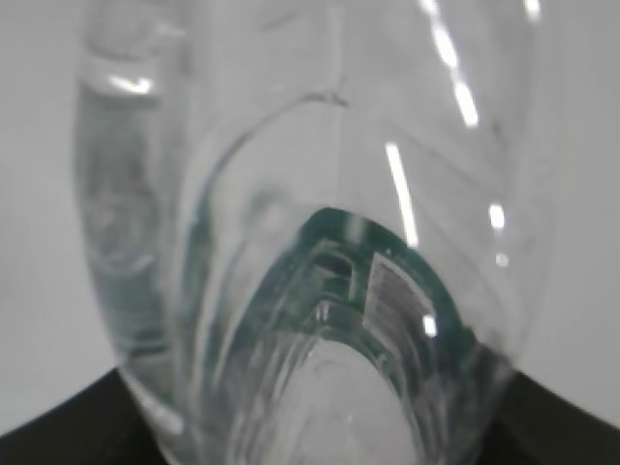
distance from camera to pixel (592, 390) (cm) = 27
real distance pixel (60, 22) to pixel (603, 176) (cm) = 32
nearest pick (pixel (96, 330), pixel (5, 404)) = pixel (5, 404)
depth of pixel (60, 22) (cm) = 27
